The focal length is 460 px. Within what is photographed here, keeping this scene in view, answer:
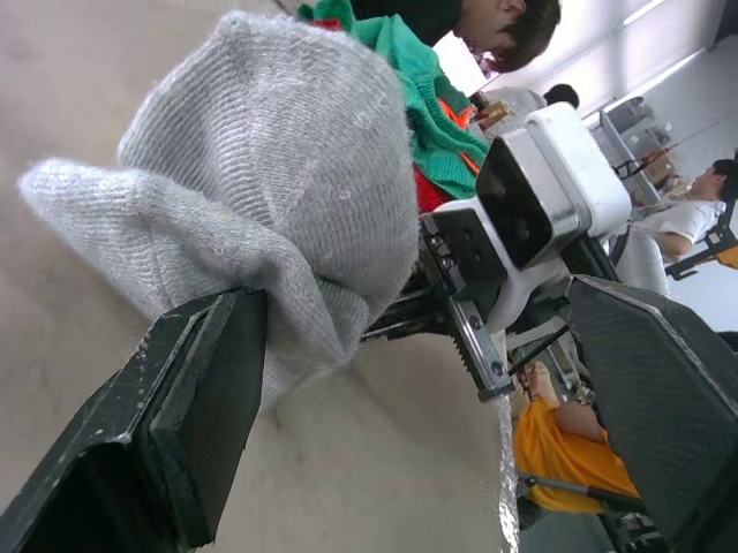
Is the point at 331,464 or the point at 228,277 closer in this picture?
the point at 228,277

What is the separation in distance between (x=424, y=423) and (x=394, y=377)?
28 millimetres

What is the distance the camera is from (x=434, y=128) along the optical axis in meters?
0.403

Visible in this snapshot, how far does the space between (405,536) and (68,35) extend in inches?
8.54

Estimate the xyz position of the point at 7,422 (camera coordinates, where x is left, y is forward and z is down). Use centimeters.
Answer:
(7.0, 8.6, 2.8)

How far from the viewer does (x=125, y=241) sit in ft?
0.303

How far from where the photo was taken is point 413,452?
0.205 meters

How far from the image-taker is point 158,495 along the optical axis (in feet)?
0.198

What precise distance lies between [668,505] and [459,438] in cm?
19.0

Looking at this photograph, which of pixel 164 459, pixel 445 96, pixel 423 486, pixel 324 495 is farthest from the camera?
pixel 445 96

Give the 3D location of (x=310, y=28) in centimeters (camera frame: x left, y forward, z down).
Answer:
(1.2, 9.1, -5.0)

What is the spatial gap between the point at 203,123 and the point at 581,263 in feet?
0.437

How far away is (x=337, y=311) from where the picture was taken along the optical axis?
0.109 meters

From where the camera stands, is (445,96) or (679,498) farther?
(445,96)

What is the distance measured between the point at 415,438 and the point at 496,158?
0.131 meters

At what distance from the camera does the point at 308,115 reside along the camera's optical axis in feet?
0.303

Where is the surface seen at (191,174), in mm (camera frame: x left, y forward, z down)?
(39, 100, -22)

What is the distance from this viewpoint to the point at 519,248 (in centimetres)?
17.3

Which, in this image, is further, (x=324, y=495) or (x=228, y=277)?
(x=324, y=495)

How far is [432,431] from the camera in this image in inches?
9.02

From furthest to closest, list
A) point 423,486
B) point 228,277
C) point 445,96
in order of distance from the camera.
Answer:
point 445,96
point 423,486
point 228,277

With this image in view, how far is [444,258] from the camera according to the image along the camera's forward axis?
184 millimetres

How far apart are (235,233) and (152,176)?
2.0cm
